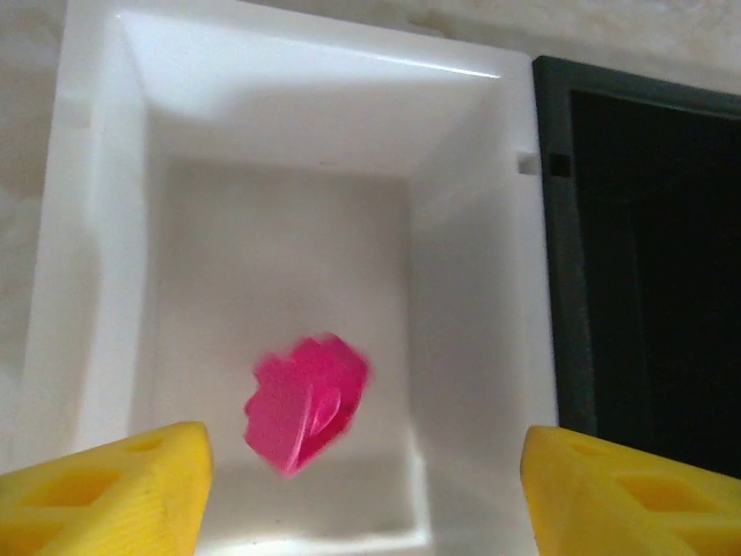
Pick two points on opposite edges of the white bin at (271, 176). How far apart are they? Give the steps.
Physical span ≈ 12.1 cm
Edges: (38, 256), (548, 315)
Apparent span = sqrt((548 - 38)^2 + (315 - 256)^2) = 513 px
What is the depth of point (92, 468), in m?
0.071
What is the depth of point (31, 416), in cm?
8.9
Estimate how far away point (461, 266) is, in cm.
15.3
